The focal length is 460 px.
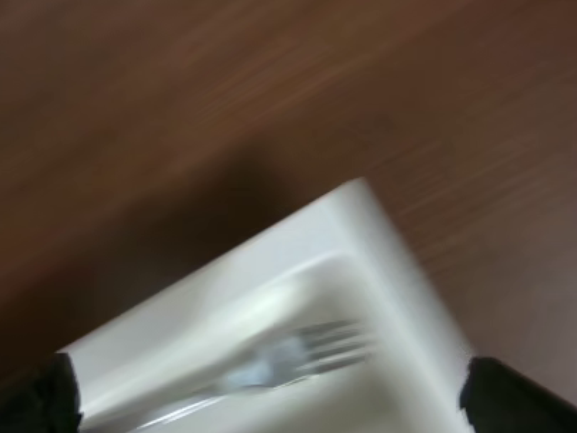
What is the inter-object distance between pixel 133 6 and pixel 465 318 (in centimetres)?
22.6

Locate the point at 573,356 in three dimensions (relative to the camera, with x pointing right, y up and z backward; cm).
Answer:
(12.7, -6.3, -21.1)

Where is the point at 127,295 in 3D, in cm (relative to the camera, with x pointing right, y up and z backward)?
(-8.4, -4.1, -23.9)

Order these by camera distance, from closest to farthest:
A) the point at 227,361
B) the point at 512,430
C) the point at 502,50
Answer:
1. the point at 512,430
2. the point at 502,50
3. the point at 227,361

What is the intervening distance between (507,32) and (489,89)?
1.04 inches

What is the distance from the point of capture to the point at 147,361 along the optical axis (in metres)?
0.193

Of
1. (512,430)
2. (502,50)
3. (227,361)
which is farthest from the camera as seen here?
(227,361)

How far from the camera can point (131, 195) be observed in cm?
23.7

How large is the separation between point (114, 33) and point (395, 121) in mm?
151

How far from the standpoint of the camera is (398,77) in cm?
21.7

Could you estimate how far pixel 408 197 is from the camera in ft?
0.718

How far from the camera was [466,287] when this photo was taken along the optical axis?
21.7 centimetres

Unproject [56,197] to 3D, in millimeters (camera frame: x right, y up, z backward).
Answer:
(-125, 10, -243)

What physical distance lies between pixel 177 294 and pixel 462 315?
130mm

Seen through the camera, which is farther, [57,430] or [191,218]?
[191,218]

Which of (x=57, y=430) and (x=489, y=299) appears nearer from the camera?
(x=57, y=430)

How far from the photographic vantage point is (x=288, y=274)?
0.180m

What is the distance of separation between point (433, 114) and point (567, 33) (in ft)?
0.216

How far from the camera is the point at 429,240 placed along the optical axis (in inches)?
8.59

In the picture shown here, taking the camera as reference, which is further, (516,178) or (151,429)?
(151,429)

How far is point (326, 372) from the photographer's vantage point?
0.224 metres

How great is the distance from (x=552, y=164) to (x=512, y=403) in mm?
161

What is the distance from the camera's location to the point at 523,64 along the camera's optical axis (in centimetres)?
20.9
